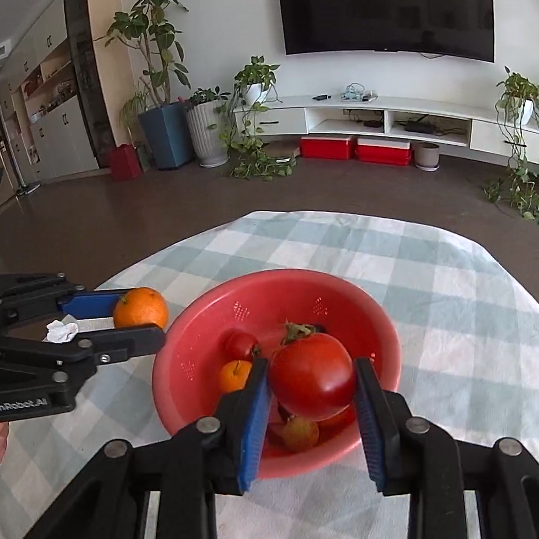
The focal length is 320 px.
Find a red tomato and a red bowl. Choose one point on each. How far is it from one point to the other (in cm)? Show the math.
Red tomato: at (310, 374), depth ≈ 10.3 cm
Red bowl: at (256, 303), depth ≈ 30.9 cm
Offset in the image plane ≈ 5.5 cm
Depth offset = 30.9 - 10.3 = 20.6 cm
Distance = sqrt(offset in the image plane^2 + depth offset^2) = sqrt(5.5^2 + 20.6^2) = 21.3 cm
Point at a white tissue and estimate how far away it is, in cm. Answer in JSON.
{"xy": [58, 332], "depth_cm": 31.0}
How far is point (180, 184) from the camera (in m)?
2.029
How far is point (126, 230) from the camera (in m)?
1.630
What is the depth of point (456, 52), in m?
1.355
